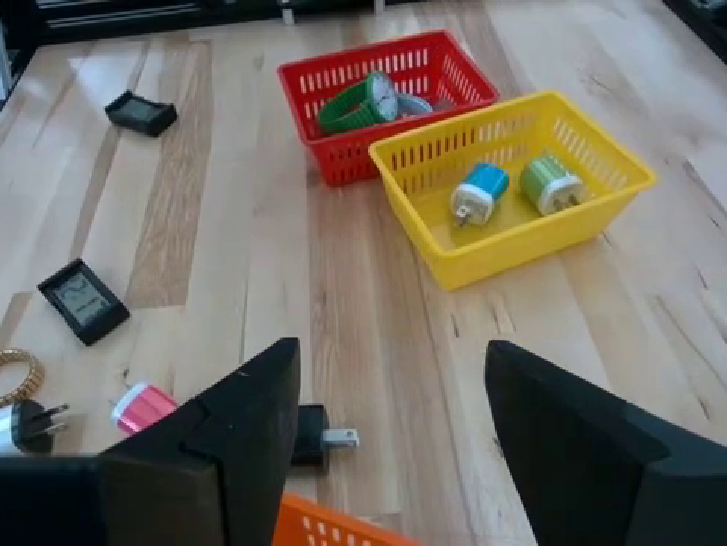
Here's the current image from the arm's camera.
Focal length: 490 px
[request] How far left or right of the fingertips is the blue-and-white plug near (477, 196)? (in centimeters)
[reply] 8.0 centimeters right
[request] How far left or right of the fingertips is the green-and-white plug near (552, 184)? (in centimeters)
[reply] 13.2 centimeters right
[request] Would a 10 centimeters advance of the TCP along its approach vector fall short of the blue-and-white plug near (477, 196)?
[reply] yes
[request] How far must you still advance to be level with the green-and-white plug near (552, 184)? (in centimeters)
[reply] 24.7 centimeters
